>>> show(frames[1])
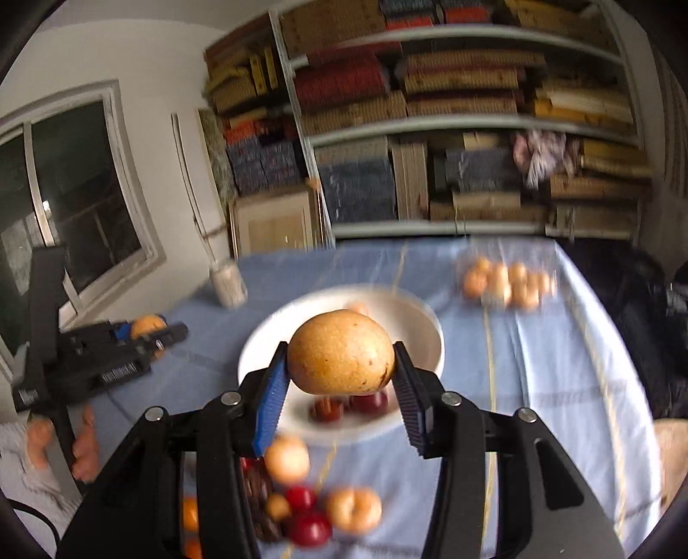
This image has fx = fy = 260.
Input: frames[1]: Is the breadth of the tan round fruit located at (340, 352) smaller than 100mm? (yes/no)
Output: Yes
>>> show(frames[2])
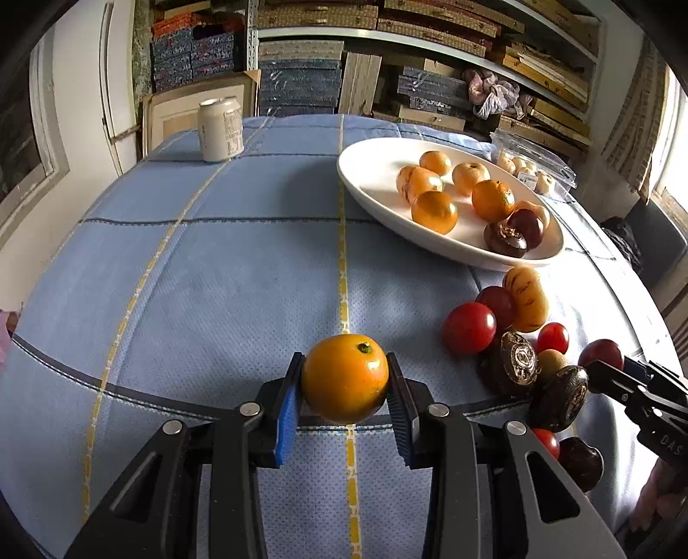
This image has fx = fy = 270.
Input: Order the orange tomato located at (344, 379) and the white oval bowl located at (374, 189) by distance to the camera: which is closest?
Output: The orange tomato
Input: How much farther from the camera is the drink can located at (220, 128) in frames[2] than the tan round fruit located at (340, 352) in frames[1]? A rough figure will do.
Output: 171mm
